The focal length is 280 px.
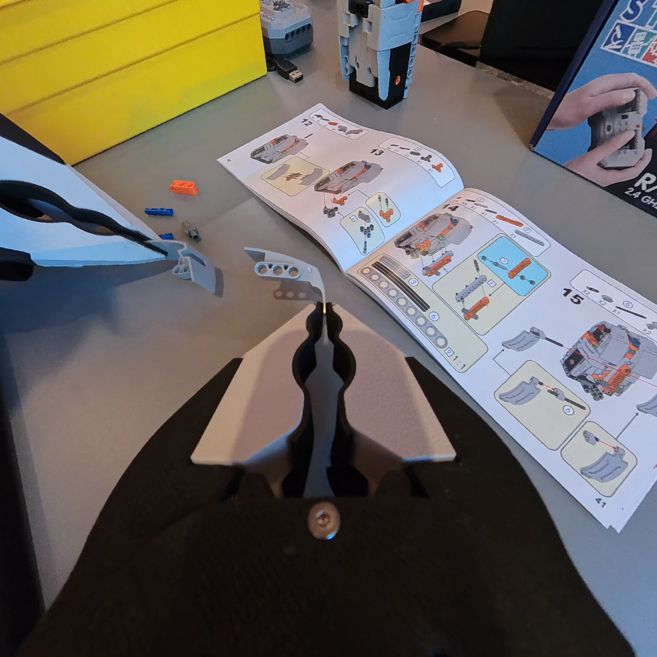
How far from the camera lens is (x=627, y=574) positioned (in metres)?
0.115

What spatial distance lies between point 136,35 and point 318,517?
14.77 inches

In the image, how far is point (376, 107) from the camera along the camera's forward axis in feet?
0.918

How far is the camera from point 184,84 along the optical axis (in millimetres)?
280

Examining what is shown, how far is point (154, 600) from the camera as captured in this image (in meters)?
0.041

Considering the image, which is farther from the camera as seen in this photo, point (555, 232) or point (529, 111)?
point (529, 111)

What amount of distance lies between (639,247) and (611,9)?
14.0 cm

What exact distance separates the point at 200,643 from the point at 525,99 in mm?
407

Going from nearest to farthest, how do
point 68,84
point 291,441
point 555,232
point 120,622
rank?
point 120,622 → point 291,441 → point 555,232 → point 68,84

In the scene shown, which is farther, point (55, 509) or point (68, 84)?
point (68, 84)

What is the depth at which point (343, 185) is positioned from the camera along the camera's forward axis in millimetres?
210

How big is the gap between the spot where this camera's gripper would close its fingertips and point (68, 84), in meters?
0.299

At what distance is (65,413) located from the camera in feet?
0.536

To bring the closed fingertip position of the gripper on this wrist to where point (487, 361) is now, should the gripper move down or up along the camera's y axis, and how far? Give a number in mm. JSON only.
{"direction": "down", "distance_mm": 32}

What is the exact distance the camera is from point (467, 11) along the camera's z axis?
0.357m

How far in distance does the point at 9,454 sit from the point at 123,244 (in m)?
0.133

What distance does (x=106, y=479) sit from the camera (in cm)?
14.6

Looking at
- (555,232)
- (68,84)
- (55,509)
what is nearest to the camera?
(55,509)

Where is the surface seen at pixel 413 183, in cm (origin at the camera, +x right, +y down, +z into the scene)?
(6.4, -10.8, 20.5)

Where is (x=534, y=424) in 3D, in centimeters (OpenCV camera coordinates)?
(10.6, 4.9, 14.2)

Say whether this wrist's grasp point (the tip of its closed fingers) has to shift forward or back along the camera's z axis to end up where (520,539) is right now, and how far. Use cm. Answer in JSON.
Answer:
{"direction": "back", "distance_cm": 10.2}

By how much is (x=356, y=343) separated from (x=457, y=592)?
0.232 feet

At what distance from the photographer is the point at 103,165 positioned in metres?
0.269

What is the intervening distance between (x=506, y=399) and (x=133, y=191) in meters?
0.332

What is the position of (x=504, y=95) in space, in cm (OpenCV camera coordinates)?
(17.4, -22.9, 27.2)

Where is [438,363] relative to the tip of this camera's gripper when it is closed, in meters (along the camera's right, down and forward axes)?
(0.066, 0.034, 0.008)

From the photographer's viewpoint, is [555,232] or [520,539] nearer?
[520,539]
